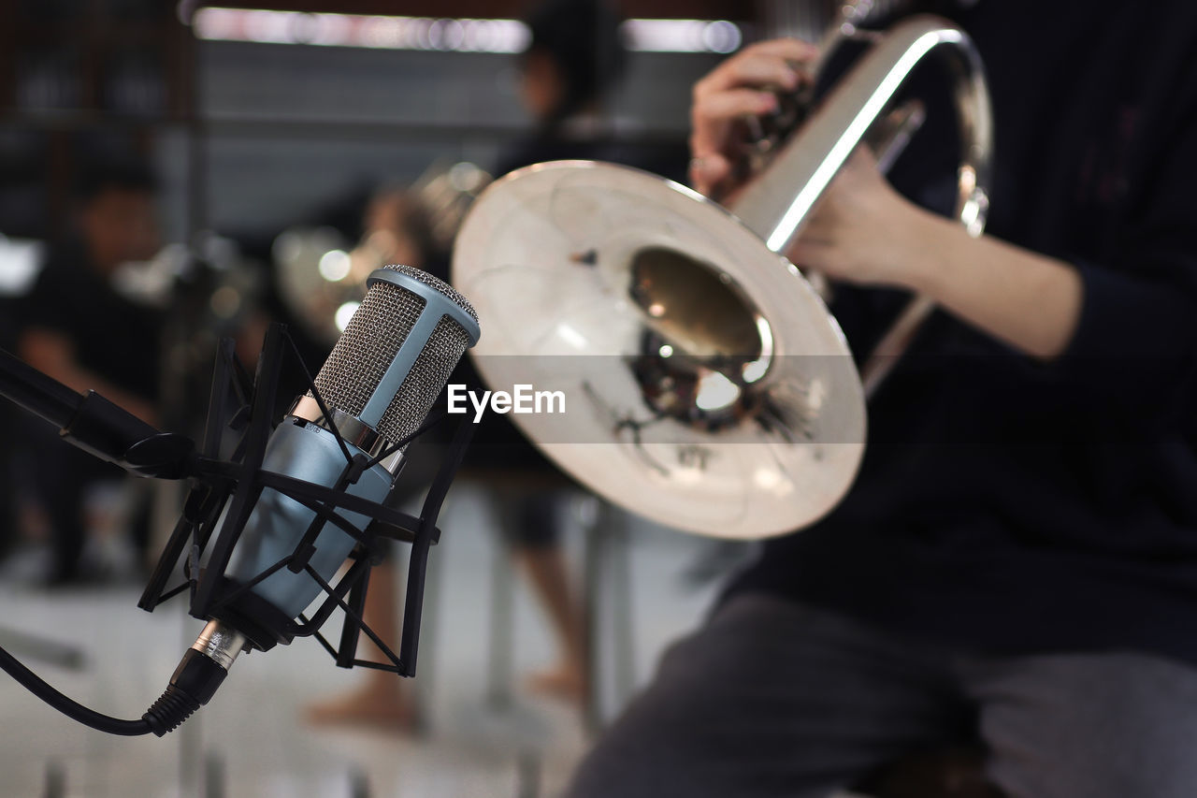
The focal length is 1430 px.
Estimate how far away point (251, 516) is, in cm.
57.4
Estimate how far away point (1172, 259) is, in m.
0.886
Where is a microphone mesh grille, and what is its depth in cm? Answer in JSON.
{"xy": [383, 349], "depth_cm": 60.0}
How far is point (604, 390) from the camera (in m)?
0.862
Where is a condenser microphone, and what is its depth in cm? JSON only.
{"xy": [310, 452], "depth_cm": 58.3}
